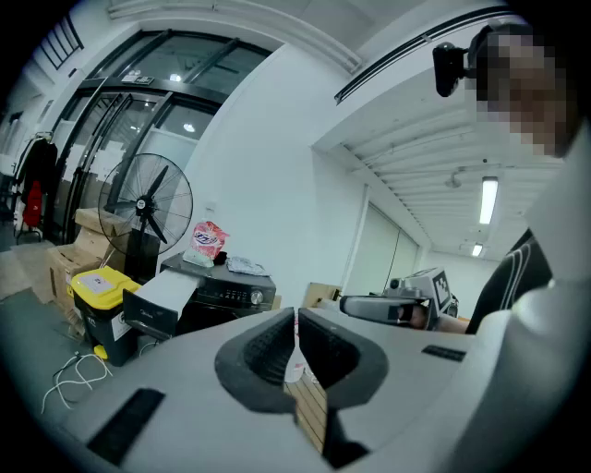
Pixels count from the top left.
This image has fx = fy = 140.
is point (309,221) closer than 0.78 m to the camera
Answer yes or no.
No
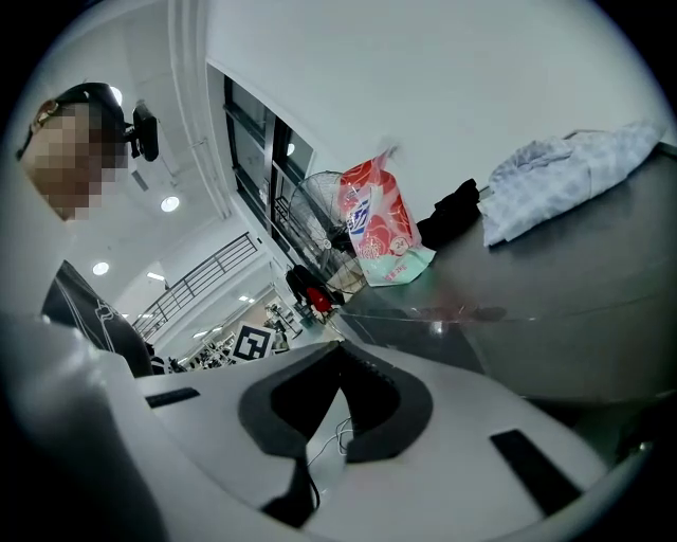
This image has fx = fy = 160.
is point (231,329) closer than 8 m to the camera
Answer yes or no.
Yes
